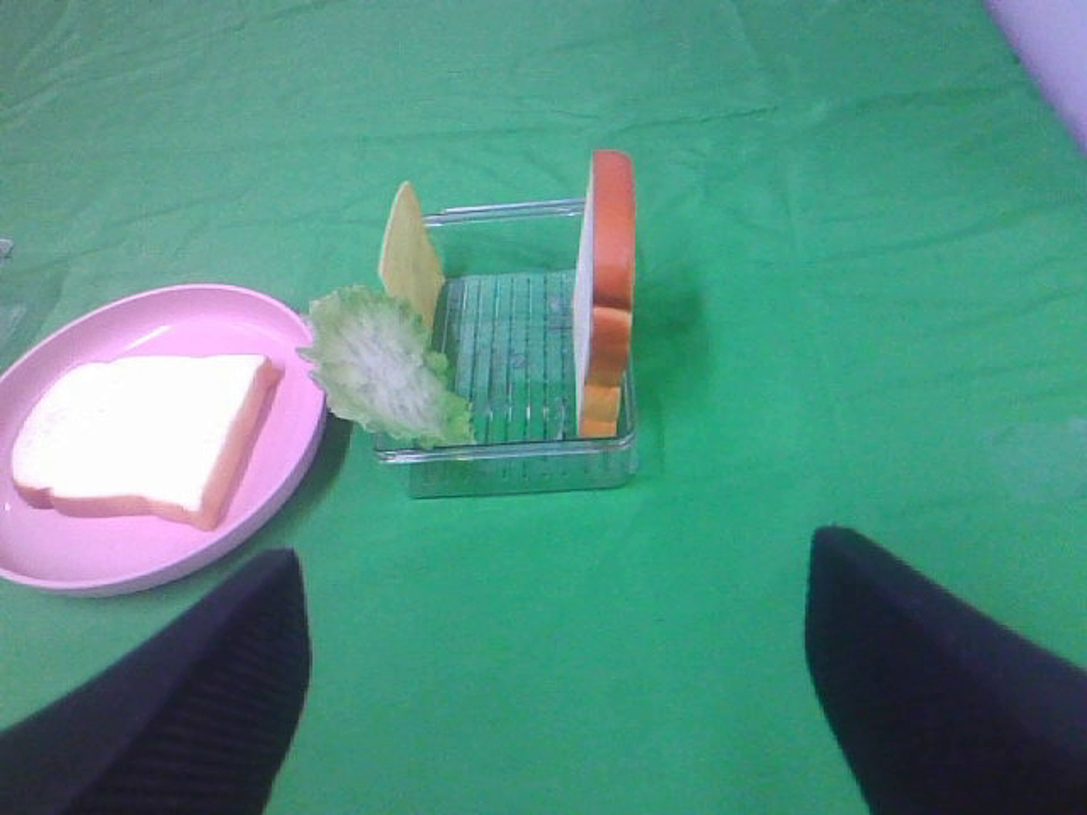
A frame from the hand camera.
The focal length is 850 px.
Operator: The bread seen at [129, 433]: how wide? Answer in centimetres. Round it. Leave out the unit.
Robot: 13
